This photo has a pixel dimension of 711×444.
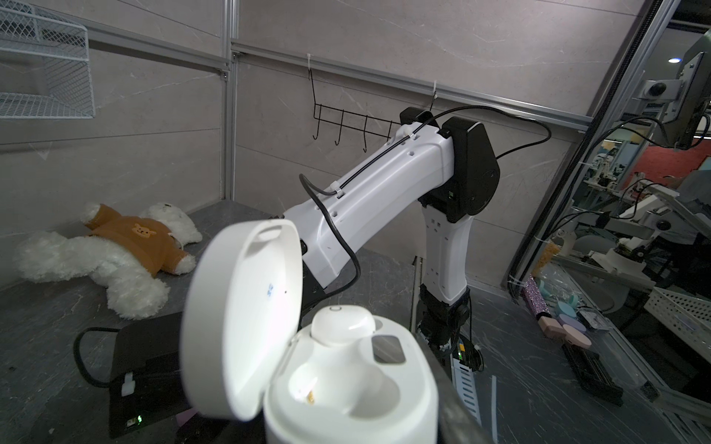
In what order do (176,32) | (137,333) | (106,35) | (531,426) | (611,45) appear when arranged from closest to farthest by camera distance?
(137,333), (531,426), (106,35), (611,45), (176,32)

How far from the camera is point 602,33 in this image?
1.800ft

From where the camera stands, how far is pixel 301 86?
0.765 meters

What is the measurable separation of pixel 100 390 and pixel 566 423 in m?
0.739

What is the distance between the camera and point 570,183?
0.628m

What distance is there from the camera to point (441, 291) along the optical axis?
0.436 metres

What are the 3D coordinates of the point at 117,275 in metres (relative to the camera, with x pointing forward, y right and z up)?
(0.433, -0.415, -0.107)

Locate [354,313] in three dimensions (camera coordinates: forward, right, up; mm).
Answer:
(93, 0, -36)

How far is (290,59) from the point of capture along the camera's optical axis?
0.723 metres

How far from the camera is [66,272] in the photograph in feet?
1.256

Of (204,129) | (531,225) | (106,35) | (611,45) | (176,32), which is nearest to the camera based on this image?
(106,35)

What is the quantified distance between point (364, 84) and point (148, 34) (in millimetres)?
520

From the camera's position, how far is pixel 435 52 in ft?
2.108

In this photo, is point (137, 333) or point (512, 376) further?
point (512, 376)

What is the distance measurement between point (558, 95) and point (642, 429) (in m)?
0.657

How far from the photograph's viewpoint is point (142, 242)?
488mm

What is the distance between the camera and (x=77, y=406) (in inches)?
12.66

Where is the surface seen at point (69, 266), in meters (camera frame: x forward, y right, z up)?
(0.385, -0.442, -0.082)

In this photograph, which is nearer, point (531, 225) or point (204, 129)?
point (531, 225)

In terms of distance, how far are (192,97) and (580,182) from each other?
3.510 ft

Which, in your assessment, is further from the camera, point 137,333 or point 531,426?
point 531,426

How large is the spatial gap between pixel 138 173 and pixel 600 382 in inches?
44.61

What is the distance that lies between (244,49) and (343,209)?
769 millimetres
